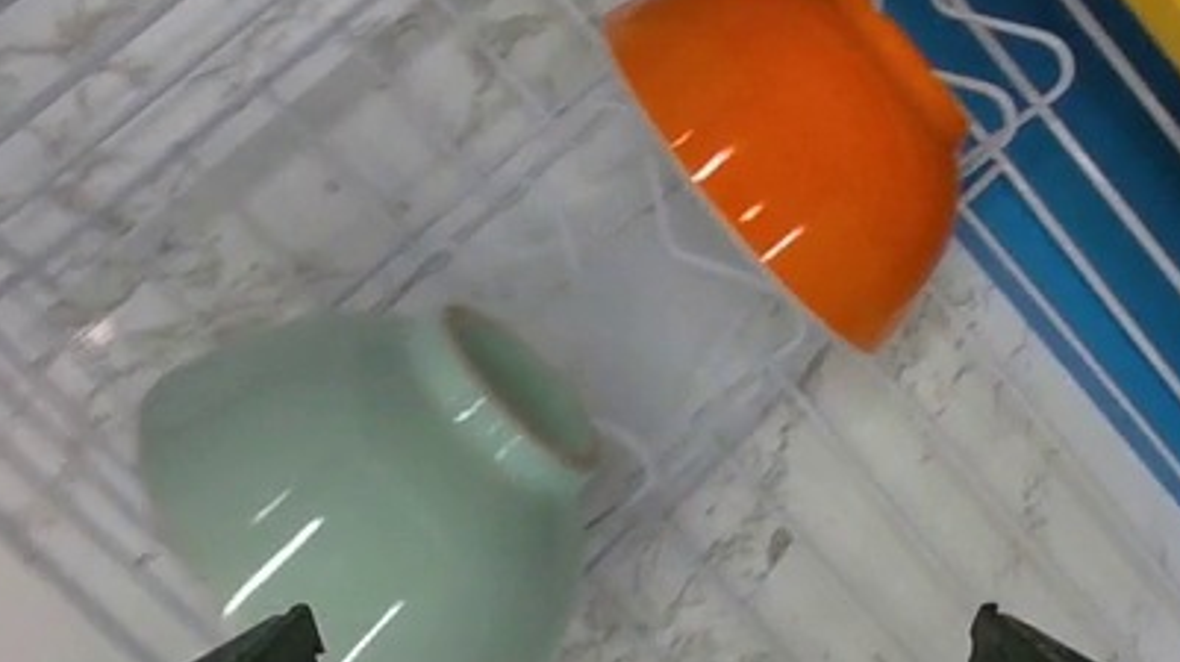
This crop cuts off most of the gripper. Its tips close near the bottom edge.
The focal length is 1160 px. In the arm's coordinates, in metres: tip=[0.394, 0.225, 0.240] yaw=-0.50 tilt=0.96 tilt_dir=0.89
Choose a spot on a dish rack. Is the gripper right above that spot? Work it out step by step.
Dish rack: at (301, 77)
Where the gripper would land: (523, 614)
Gap right in the image ≈ -0.055 m
Gap up in the image ≈ 0.164 m
Image right, in the arm's axes = (cos(yaw), sin(yaw)) = (cos(-0.50), sin(-0.50)) = (0.878, -0.479)
Image up, in the arm's axes = (-sin(yaw), cos(yaw)) = (0.479, 0.878)
Move = gap right × image right + gap up × image up = -0.055 × (0.878, -0.479) + 0.164 × (0.479, 0.878) = (0.030, 0.170) m
Goal = tip + move = (0.394, 0.225) + (0.030, 0.170) = (0.424, 0.395) m
Length of the move = √(0.030² + 0.170²) = 0.173 m
Lined up (within 0.02 m)? 0.173 ≥ 0.02, so no
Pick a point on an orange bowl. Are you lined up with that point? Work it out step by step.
Orange bowl: at (798, 107)
Where the gripper would land: (523, 614)
Gap right in the image ≈ 0.063 m
Gap up in the image ≈ 0.118 m
Image right, in the arm's axes = (cos(yaw), sin(yaw)) = (cos(-0.50), sin(-0.50)) = (0.878, -0.479)
Image up, in the arm's axes = (-sin(yaw), cos(yaw)) = (0.479, 0.878)
Move = gap right × image right + gap up × image up = 0.063 × (0.878, -0.479) + 0.118 × (0.479, 0.878) = (0.112, 0.073) m
Goal = tip + move = (0.394, 0.225) + (0.112, 0.073) = (0.506, 0.298) m
Length of the move = √(0.112² + 0.073²) = 0.134 m
Lined up (within 0.02 m)? 0.134 ≥ 0.02, so no
